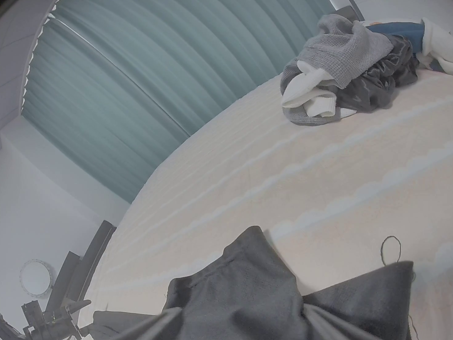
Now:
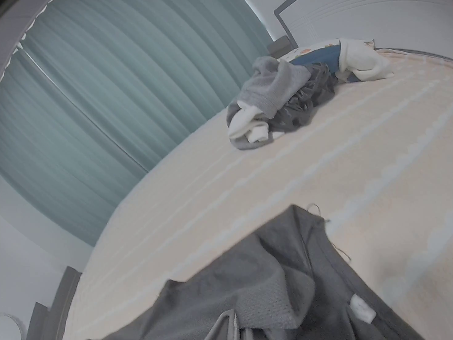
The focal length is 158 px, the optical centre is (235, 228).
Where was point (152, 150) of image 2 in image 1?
[198, 116]
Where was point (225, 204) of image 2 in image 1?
[267, 196]
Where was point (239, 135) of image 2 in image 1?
[296, 105]
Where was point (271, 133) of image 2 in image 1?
[339, 109]
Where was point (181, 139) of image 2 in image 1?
[228, 105]
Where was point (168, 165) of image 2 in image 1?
[210, 132]
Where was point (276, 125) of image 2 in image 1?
[348, 99]
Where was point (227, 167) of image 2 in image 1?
[276, 144]
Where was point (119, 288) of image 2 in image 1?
[141, 261]
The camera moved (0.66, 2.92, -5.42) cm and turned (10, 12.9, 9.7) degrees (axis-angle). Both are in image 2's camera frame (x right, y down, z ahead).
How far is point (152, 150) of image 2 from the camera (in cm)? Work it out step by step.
Same point in image 1: (198, 116)
Lens distortion: too large to triangulate
Depth ≈ 133.3 cm
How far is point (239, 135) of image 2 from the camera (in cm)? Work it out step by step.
Same point in image 1: (296, 105)
Lens distortion: too large to triangulate
Depth ≈ 29.4 cm
